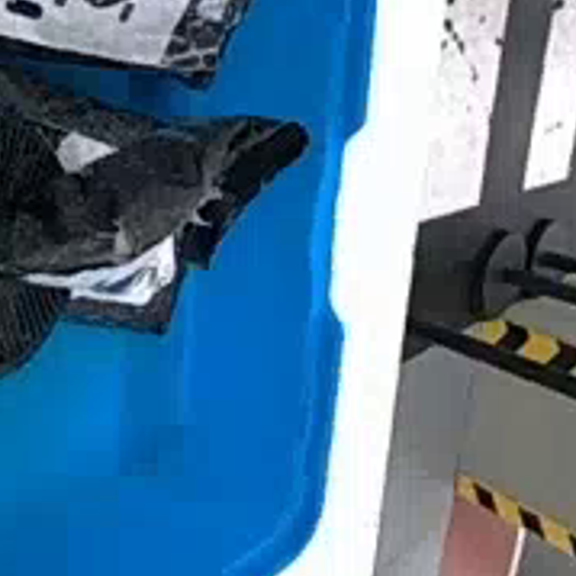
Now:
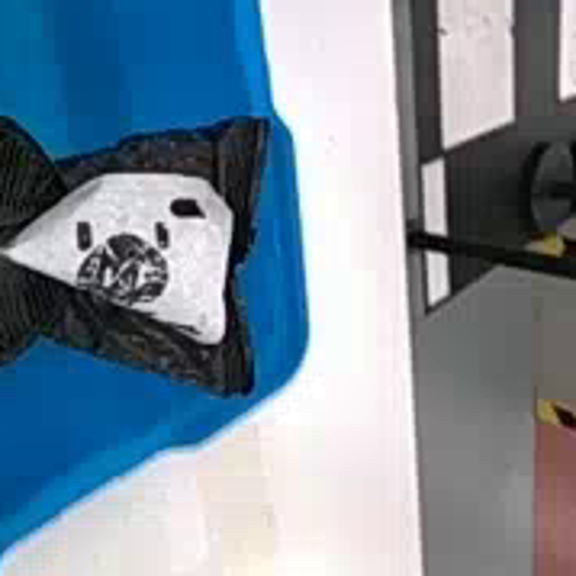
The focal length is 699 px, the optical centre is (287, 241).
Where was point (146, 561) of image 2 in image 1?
out of view
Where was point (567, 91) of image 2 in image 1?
[531, 183]
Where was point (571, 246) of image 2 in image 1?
[512, 331]
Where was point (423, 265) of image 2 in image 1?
hidden
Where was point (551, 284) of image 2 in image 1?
[487, 371]
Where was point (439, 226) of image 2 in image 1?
hidden
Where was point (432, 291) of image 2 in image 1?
hidden
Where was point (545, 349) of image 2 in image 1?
[473, 426]
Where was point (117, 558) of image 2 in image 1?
out of view
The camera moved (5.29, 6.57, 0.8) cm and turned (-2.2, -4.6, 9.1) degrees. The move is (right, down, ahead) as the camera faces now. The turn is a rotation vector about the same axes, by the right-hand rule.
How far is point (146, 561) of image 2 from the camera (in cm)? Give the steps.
Match in image 1: out of view, so can't triangulate
Depth by eye ≈ 37.8 cm
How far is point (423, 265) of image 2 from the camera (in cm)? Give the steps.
Match in image 1: hidden, so can't triangulate
Depth by eye ≈ 193.4 cm
